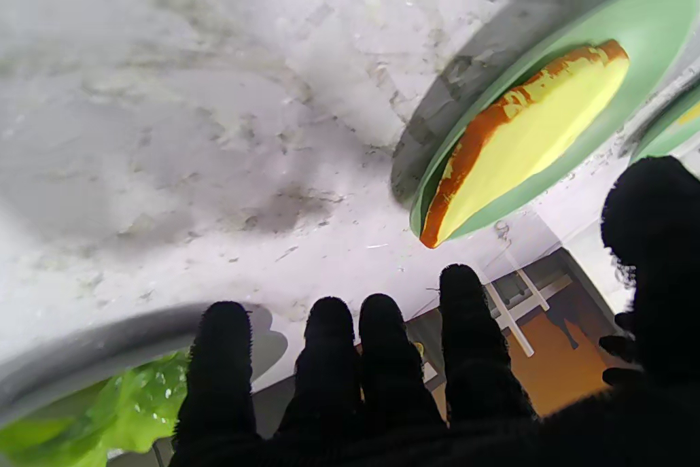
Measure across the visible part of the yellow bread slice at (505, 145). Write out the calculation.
Actual span: about 12.4 cm
Endpoints: (431, 203), (626, 54)
Apparent span = sqrt((626 - 431)^2 + (203 - 54)^2) = 245 px
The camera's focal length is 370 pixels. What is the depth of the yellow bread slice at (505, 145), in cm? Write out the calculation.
Depth = focal length * actual span / apparent span = 370 * 12.4 / 245 = 18.7 cm
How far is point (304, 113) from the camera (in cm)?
13.1
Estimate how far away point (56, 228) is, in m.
0.11
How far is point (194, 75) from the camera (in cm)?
9.7
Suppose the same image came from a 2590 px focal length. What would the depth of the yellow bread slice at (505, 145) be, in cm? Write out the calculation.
Depth = focal length * actual span / apparent span = 2590 * 12.4 / 245 = 131.1 cm
